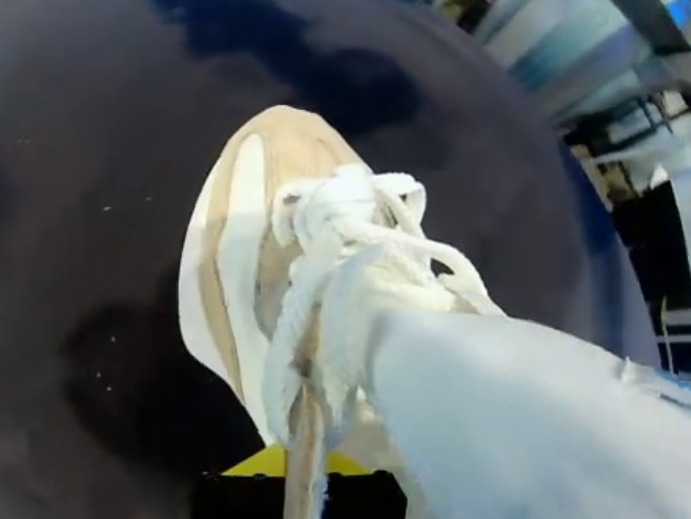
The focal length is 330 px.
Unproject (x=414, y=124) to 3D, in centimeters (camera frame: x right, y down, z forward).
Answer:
(6.3, -11.9, 27.2)

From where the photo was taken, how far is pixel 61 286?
0.532 ft

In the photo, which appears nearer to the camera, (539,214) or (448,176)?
(448,176)

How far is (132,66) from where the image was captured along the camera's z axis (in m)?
0.212

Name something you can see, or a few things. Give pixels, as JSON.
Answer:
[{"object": "shoe", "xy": [254, 257]}]

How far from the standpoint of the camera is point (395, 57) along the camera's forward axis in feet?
0.953

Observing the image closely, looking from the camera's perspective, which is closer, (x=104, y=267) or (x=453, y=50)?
(x=104, y=267)

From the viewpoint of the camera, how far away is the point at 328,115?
0.813 ft

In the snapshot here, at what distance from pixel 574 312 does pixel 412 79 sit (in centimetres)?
28.5

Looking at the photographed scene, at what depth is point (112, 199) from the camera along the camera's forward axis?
18.6cm

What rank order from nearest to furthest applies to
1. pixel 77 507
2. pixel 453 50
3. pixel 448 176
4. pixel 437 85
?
pixel 77 507
pixel 448 176
pixel 437 85
pixel 453 50

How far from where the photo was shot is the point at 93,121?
0.631 feet

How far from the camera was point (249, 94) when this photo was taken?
0.234m

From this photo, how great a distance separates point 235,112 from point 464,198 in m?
0.195

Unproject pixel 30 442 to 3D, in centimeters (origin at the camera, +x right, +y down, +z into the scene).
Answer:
(-22.1, 12.1, 12.5)

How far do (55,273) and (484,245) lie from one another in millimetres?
330

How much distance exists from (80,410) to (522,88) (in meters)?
0.565

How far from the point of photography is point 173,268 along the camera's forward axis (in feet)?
0.620
